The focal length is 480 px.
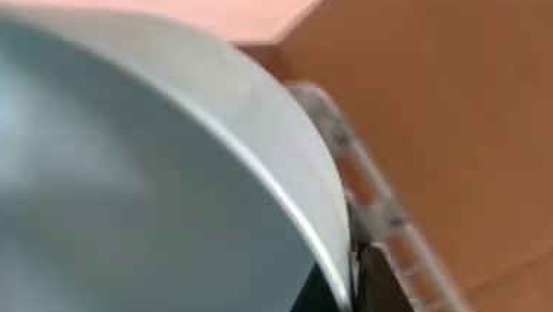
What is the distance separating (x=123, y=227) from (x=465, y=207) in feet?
1.618

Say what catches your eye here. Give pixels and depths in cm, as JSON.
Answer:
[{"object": "small white bowl", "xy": [68, 191], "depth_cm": 14.0}]

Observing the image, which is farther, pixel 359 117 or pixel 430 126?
pixel 359 117

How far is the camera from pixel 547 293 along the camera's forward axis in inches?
20.50

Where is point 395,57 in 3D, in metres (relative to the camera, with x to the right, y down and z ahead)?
(0.146, -0.120, 0.560)

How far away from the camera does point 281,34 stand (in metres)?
0.642

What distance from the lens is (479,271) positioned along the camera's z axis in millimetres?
563

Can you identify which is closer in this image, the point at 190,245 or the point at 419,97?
the point at 190,245

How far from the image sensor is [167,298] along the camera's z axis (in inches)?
5.81

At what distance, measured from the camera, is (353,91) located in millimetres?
606

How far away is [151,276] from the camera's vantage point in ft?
0.481

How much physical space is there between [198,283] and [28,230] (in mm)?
48

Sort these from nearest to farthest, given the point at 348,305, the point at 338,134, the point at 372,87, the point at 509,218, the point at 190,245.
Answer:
the point at 348,305, the point at 190,245, the point at 338,134, the point at 509,218, the point at 372,87

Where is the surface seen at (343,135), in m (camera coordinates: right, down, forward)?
(0.069, -0.021, 0.481)

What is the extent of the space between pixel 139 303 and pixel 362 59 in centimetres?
49.3

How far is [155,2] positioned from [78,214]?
0.318 metres

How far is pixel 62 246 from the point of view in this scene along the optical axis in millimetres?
143

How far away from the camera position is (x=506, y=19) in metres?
0.474
